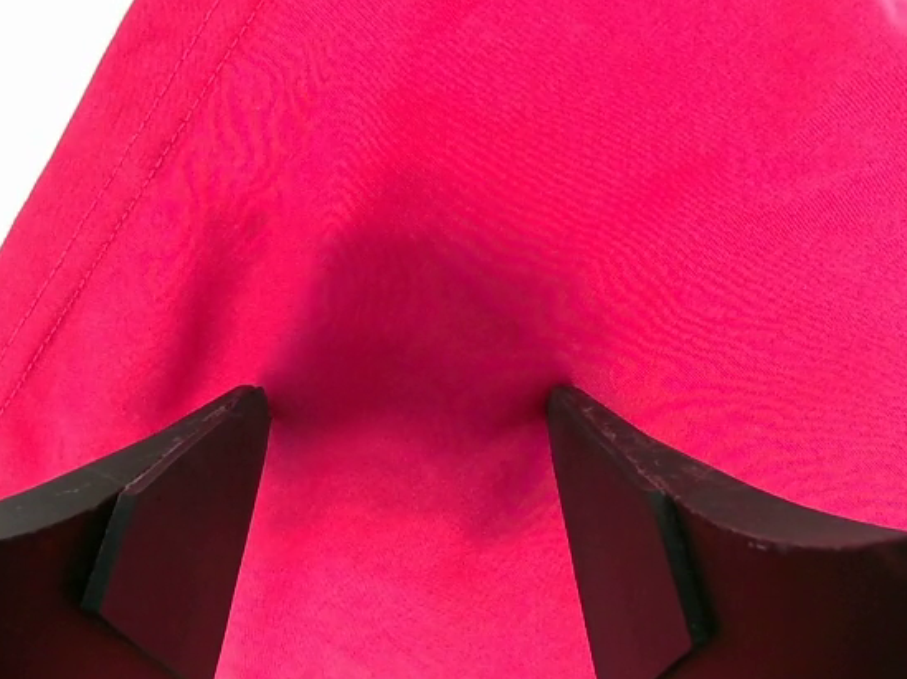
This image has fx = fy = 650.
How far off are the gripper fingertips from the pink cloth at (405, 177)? 50 mm
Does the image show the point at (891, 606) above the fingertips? no
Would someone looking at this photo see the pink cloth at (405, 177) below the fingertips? no
